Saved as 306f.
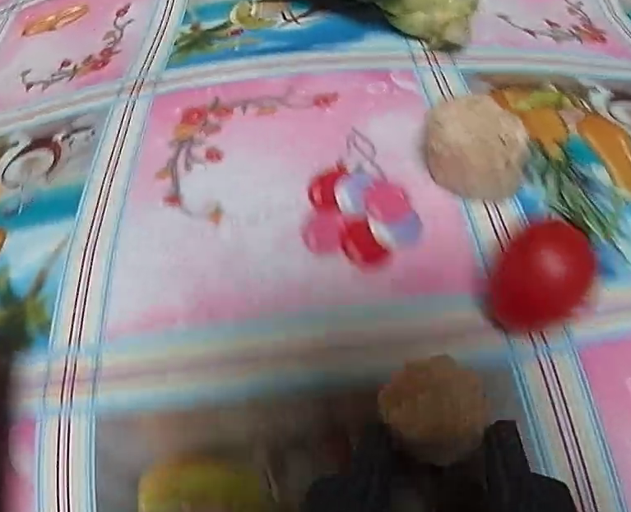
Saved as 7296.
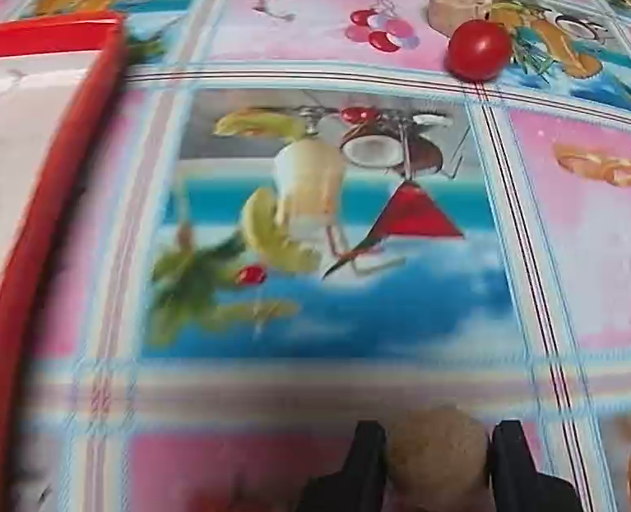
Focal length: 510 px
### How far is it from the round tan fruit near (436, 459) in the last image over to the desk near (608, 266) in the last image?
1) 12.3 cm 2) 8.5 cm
1

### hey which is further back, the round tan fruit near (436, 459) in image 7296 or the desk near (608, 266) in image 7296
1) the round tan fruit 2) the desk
2

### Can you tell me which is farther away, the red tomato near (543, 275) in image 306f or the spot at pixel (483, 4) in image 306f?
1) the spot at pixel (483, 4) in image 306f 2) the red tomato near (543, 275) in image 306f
1

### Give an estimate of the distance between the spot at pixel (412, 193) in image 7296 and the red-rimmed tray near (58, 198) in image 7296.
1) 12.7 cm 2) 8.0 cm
1

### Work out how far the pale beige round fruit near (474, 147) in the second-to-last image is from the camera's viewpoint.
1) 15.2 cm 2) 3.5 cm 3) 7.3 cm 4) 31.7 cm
1

